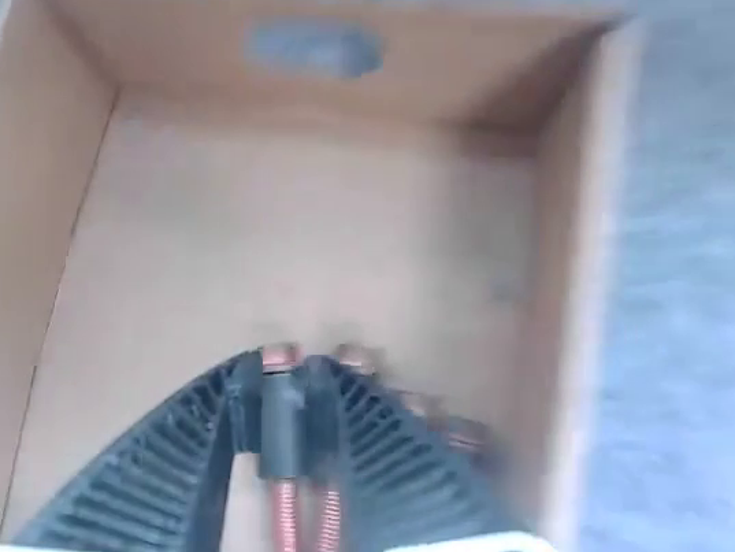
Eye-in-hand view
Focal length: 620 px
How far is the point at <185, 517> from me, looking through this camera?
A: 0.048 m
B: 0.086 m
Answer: B
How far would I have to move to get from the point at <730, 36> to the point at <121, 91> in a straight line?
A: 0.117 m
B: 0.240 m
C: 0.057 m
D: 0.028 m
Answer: B
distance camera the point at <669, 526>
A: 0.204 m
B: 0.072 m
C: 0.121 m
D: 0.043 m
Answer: A
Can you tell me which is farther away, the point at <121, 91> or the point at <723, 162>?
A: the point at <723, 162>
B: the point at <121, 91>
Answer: B
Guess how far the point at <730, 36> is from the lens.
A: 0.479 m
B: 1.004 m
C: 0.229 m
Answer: C
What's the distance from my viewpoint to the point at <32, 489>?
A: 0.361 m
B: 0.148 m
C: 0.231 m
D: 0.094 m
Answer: C
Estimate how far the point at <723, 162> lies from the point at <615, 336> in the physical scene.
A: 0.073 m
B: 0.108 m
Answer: A
